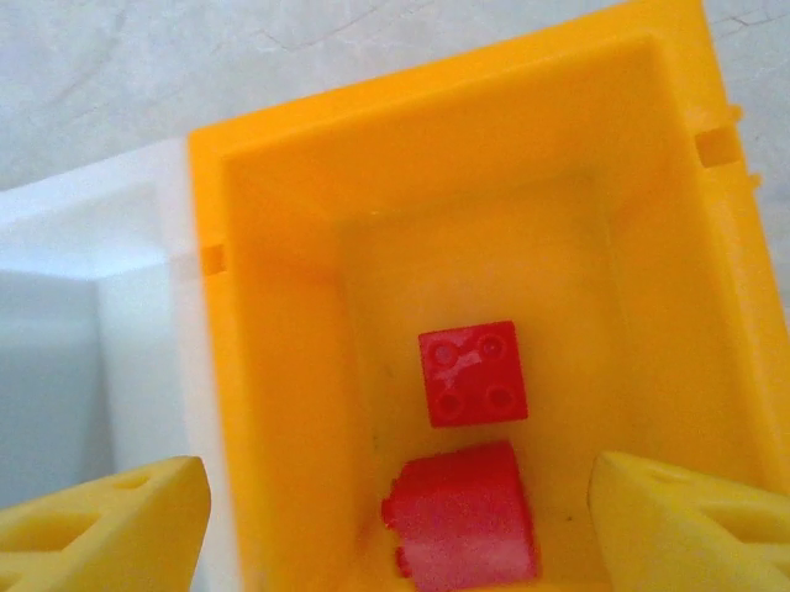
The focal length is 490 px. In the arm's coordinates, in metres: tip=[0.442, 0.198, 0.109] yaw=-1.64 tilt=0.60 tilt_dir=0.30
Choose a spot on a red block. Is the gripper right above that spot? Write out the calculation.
Red block: pixel (473, 376)
Spot straight below the gripper: (446, 425)
Offset right in the image ≈ 0.009 m
Offset up in the image ≈ 0.016 m
Image right, in the arm's axes = (cos(yaw), sin(yaw)) = (cos(-1.64), sin(-1.64)) = (-0.069, -0.998)
Image up, in the arm's axes = (-sin(yaw), cos(yaw)) = (0.998, -0.069)
Move = offset right × image right + offset up × image up = 0.009 × (-0.069, -0.998) + 0.016 × (0.998, -0.069) = (0.015, -0.010) m
Goal = tip + move = (0.442, 0.198) + (0.015, -0.010) = (0.457, 0.188) m
Distance to move = √(0.015² + (-0.010)²) = 0.018 m
Lined up (within 0.02 m)? 0.018 < 0.02, so yes
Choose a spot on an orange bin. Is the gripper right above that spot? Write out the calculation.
Orange bin: pixel (549, 179)
Spot straight below the gripper: (446, 425)
Offset right in the image ≈ 0.036 m
Offset up in the image ≈ 0.084 m
Image right, in the arm's axes = (cos(yaw), sin(yaw)) = (cos(-1.64), sin(-1.64)) = (-0.069, -0.998)
Image up, in the arm's axes = (-sin(yaw), cos(yaw)) = (0.998, -0.069)
Move = offset right × image right + offset up × image up = 0.036 × (-0.069, -0.998) + 0.084 × (0.998, -0.069) = (0.081, -0.042) m
Goal = tip + move = (0.442, 0.198) + (0.081, -0.042) = (0.523, 0.156) m
Distance to move = √(0.081² + (-0.042)²) = 0.091 m
Lined up (within 0.02 m)? 0.091 ≥ 0.02, so no
